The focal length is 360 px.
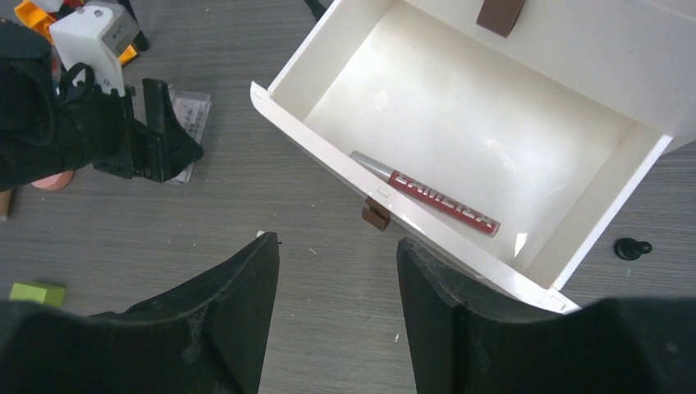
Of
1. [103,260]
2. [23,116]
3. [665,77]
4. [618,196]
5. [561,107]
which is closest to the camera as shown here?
[665,77]

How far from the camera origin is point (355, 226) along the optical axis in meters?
0.384

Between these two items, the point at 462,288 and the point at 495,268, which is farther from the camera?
the point at 495,268

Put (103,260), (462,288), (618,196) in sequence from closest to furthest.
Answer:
(462,288) → (618,196) → (103,260)

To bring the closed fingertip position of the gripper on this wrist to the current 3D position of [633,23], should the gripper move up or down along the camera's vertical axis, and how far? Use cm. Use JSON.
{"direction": "up", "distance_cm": 10.0}

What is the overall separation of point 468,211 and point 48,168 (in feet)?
1.077

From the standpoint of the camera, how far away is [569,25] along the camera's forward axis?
18.4 cm

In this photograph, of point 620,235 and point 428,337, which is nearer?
point 428,337

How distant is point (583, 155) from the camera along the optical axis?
0.272 metres

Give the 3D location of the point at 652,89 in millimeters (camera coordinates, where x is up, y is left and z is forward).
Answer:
(59, -162, 185)

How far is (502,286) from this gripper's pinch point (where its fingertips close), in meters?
0.120

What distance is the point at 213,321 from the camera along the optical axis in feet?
0.248

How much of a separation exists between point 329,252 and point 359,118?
14.8 cm

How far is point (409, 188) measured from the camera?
0.933 ft

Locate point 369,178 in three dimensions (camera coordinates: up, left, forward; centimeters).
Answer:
(1.6, -1.8, 24.1)

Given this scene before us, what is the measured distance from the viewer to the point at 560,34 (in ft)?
0.629

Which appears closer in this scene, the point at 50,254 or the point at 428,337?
the point at 428,337

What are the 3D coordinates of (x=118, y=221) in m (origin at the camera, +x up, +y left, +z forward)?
(-0.025, 0.282, 0.440)

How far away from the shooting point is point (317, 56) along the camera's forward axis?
0.933ft

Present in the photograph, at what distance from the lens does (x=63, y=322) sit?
1.55 inches

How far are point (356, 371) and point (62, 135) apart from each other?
13.14 inches

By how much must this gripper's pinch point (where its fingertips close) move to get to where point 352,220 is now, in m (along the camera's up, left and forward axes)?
(-0.002, -0.012, 0.237)

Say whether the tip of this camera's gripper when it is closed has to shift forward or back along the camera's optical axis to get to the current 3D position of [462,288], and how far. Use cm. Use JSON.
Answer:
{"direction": "back", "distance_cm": 6.1}

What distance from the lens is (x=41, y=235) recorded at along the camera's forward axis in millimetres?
457

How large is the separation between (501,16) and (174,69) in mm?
422

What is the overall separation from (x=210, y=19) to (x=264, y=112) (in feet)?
0.984
